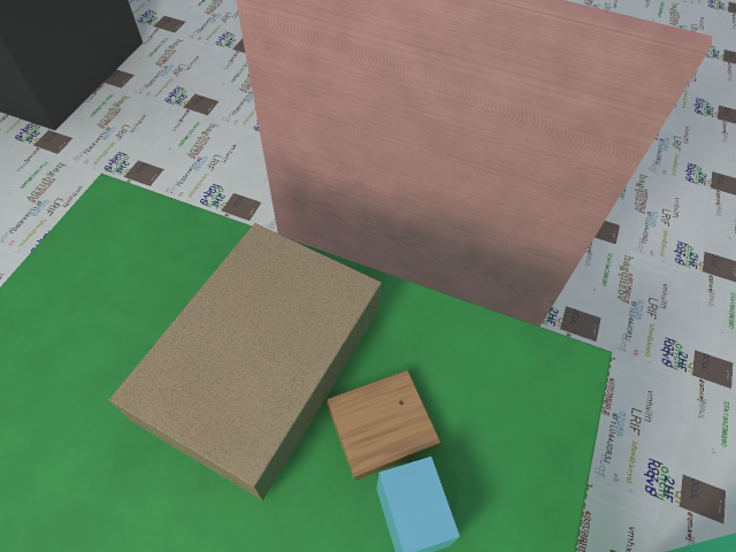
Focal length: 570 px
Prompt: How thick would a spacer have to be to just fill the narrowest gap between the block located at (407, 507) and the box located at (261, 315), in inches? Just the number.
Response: 3.1

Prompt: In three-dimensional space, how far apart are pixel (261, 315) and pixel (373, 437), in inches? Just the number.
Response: 5.8

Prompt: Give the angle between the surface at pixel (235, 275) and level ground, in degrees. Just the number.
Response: 0

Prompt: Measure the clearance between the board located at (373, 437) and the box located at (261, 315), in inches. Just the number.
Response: 0.2

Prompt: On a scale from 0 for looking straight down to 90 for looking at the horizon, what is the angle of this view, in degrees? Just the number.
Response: 32

